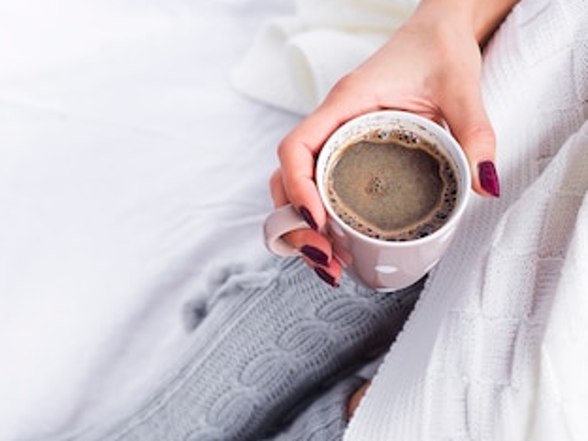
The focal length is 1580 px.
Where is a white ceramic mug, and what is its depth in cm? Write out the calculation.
Position in the image: (362, 245)
Opposite edges: (338, 255), (447, 130)
Span in the image = √((447 - 338)² + (255 - 130)²) = 166 px
Actual span ≈ 8.6 cm
Depth = focal length · actual span / span in the image = 1580 · 8.6 / 166 = 81.9 cm
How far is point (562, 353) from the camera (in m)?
0.85
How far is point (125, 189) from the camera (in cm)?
115.2
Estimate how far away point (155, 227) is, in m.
1.14
